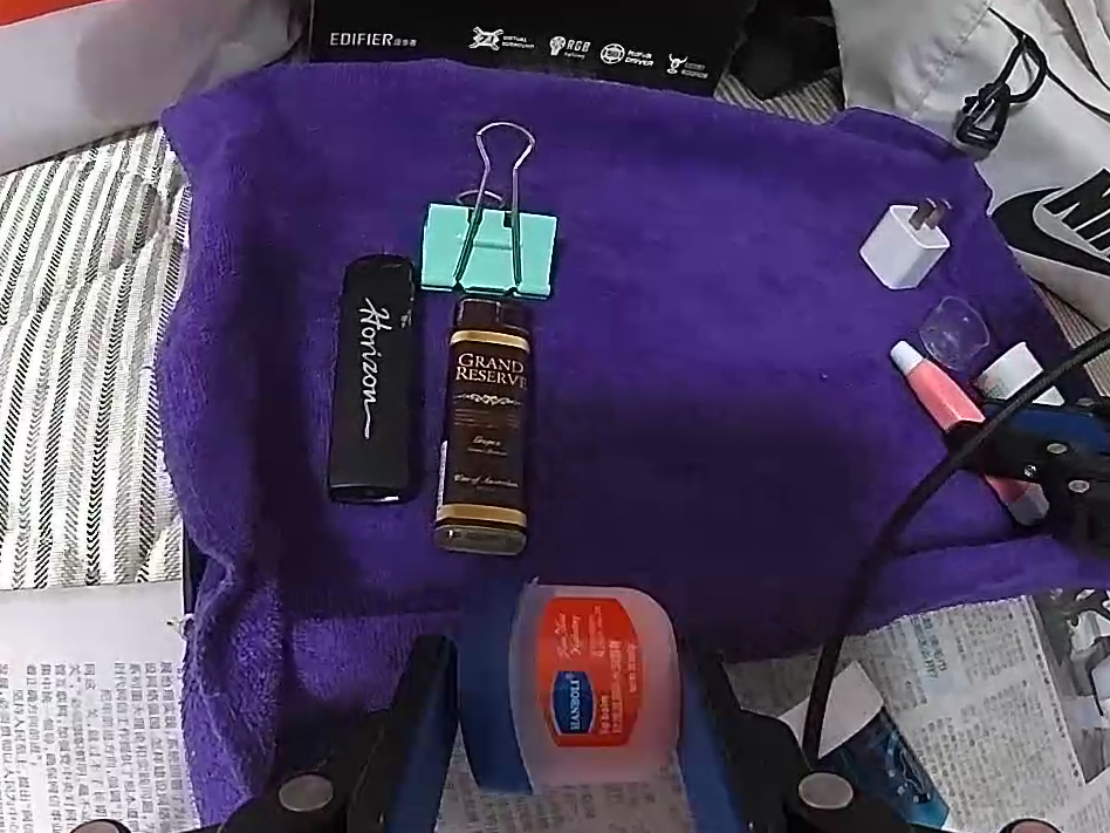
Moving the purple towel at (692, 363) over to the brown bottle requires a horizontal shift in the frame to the left.
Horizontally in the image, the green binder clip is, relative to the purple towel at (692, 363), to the left.
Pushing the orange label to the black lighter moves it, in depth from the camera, farther
